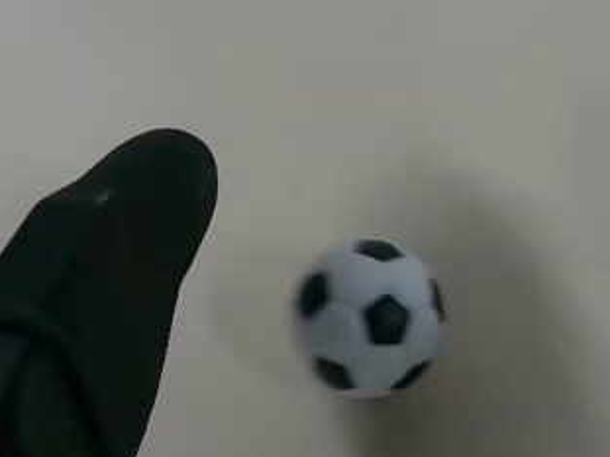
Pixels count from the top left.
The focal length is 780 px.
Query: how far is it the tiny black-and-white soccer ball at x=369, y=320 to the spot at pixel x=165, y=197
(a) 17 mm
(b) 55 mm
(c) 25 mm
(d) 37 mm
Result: d
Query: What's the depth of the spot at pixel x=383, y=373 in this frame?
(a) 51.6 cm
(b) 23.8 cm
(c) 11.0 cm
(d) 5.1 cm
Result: c
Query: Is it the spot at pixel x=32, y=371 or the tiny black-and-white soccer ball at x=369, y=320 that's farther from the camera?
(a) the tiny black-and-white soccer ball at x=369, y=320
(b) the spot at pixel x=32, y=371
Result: a
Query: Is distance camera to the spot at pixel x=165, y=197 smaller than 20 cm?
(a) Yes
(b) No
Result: a
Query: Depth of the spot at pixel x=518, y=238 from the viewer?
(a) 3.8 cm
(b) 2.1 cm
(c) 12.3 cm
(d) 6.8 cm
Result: c
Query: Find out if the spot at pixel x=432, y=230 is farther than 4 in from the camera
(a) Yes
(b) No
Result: a
